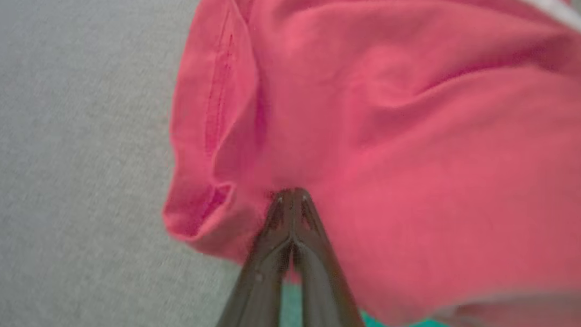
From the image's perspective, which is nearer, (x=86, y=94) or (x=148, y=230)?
(x=148, y=230)

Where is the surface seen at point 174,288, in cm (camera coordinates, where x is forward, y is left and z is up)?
(11.1, 5.0, -5.4)

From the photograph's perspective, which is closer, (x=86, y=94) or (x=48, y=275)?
(x=48, y=275)

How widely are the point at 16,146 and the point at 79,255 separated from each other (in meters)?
0.105

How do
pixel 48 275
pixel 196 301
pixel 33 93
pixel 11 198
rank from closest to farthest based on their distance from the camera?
pixel 196 301, pixel 48 275, pixel 11 198, pixel 33 93

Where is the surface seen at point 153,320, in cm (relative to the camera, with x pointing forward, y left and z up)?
(10.9, 5.9, -6.8)

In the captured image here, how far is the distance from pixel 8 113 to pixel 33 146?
0.054m

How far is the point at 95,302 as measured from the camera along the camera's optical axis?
117 millimetres

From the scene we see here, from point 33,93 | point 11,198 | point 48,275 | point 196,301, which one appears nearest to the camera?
point 196,301

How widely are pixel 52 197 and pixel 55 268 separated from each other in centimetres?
4.1

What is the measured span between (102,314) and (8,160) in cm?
13.5

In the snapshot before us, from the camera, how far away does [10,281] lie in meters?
0.134

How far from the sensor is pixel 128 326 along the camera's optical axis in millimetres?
110

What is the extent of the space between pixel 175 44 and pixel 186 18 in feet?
0.085

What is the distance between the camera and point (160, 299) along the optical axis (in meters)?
0.111

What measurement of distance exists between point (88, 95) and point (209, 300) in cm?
15.6

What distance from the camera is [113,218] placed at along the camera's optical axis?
13.1 centimetres

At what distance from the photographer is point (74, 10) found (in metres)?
0.227

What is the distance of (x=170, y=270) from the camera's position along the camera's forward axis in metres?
0.115

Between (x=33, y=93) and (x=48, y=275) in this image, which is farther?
(x=33, y=93)

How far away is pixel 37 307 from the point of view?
12.4cm

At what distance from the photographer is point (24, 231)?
0.466 feet

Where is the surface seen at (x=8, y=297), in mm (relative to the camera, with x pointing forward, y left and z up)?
(131, 153, -72)
